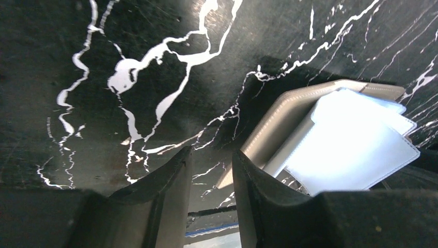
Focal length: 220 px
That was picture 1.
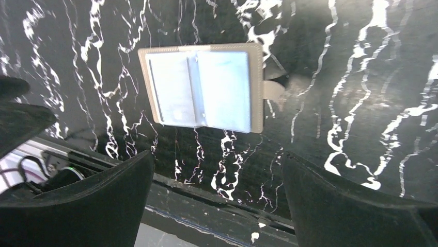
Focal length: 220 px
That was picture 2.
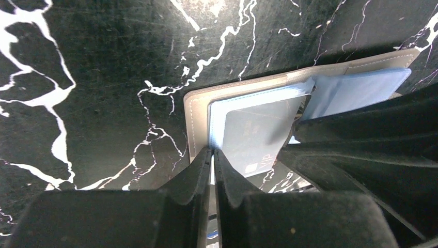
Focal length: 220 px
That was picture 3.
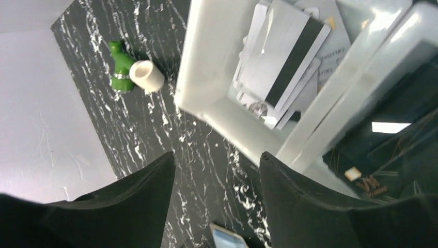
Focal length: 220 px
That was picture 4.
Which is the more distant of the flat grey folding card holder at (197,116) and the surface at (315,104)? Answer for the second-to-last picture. I think the surface at (315,104).
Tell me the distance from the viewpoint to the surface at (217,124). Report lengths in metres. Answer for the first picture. 0.155 m from the camera.
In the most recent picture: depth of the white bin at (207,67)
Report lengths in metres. Depth: 0.210 m.
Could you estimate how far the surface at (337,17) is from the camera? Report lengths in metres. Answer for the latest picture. 0.160 m.
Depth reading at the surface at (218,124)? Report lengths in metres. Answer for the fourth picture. 0.249 m.
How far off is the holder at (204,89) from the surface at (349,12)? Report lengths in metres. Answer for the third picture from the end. Roughly 0.162 m in a straight line.
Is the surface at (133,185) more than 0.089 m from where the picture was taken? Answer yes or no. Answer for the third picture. Yes.
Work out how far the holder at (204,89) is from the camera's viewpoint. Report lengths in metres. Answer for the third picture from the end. 0.266 m, roughly.
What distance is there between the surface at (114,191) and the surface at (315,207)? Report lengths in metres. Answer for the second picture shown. Close to 0.086 m.
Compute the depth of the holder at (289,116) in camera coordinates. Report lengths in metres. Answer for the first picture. Maybe 0.150 m.
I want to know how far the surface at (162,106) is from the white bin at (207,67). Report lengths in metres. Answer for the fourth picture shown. roughly 0.200 m
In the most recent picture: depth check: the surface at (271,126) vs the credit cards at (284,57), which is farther The surface at (271,126), I'd say.
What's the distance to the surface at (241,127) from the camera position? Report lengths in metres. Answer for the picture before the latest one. I'd say 0.142 m.
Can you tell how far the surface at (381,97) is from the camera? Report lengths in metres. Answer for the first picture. Maybe 0.194 m.
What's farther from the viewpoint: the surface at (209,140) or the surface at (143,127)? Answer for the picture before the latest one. That would be the surface at (209,140).
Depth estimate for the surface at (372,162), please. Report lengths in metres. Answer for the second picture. 0.251 m or so.
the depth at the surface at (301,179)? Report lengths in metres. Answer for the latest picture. The depth is 0.095 m.
